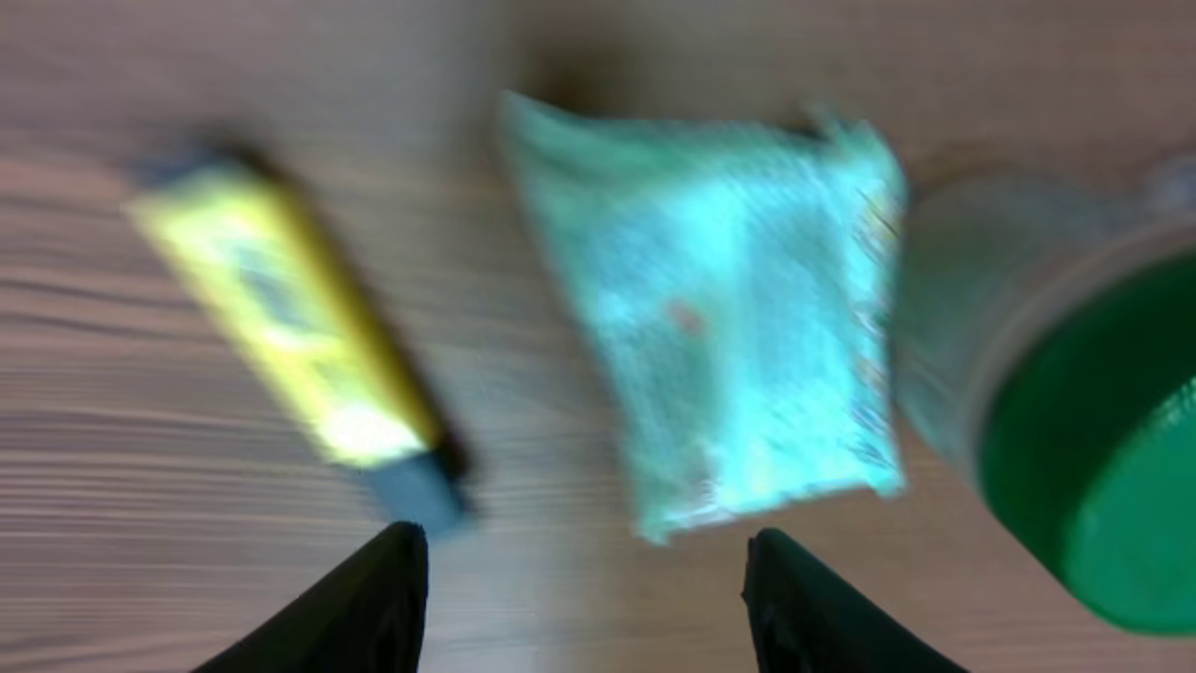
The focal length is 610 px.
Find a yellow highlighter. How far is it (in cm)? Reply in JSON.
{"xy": [227, 223], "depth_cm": 13.1}
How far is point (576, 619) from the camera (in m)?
0.219
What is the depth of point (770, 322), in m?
0.134
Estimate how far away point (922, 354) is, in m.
0.122
